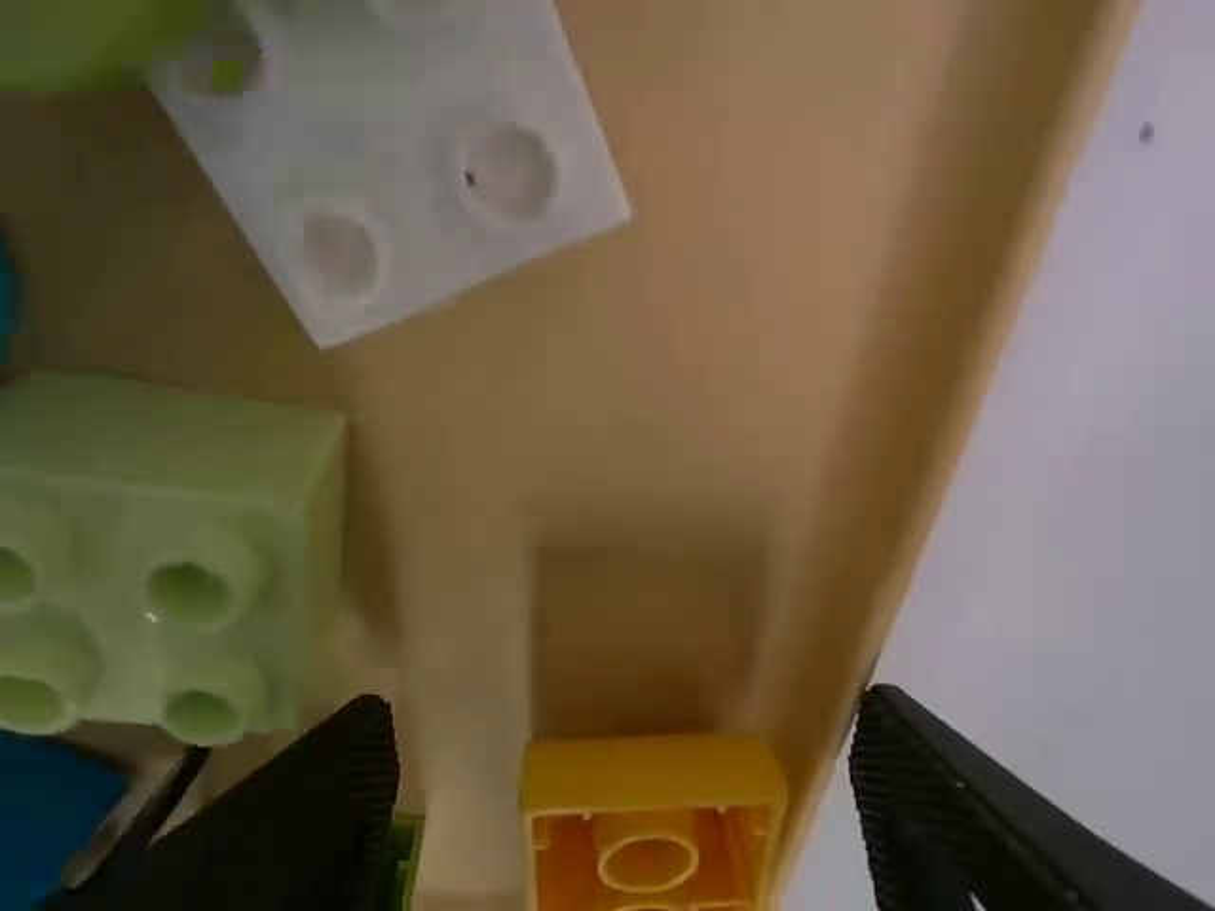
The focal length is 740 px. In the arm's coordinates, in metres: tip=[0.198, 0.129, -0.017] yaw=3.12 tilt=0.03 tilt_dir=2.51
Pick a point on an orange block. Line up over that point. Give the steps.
Orange block: pixel (650, 777)
Going straight down, the gripper lands at: (627, 731)
Gap right in the picture ~ 0.003 m
Gap up in the picture ~ 0.000 m
Picture right, in the arm's axes = (cos(yaw), sin(yaw)) = (cos(3.12), sin(3.12)) = (-1.000, 0.022)
Picture up, in the arm's axes = (-sin(yaw), cos(yaw)) = (-0.022, -1.000)
Move = gap right * picture right + gap up * picture up = 0.003 * (-1.000, 0.022) + 0.000 * (-0.022, -1.000) = (-0.003, 0.000) m
New position = tip + move = (0.198, 0.129) + (-0.003, 0.000) = (0.195, 0.129) m
Distance to move = sqrt((-0.003)**2 + 0.000**2) = 0.003 m
Lined up already (within 0.02 m)? 0.003 < 0.02, so yes
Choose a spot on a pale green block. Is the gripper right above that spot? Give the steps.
Pale green block: pixel (160, 553)
Going straight down, the gripper lands at: (627, 731)
Gap right in the picture ~ -0.041 m
Gap up in the picture ~ 0.037 m
Picture right, in the arm's axes = (cos(yaw), sin(yaw)) = (cos(3.12), sin(3.12)) = (-1.000, 0.022)
Picture up, in the arm's axes = (-sin(yaw), cos(yaw)) = (-0.022, -1.000)
Move = gap right * picture right + gap up * picture up = -0.041 * (-1.000, 0.022) + 0.037 * (-0.022, -1.000) = (0.040, -0.038) m
New position = tip + move = (0.198, 0.129) + (0.040, -0.038) = (0.238, 0.091) m
Distance to move = sqrt(0.040**2 + (-0.038)**2) = 0.055 m
Lined up (within 0.02 m)? 0.055 >= 0.02, so no
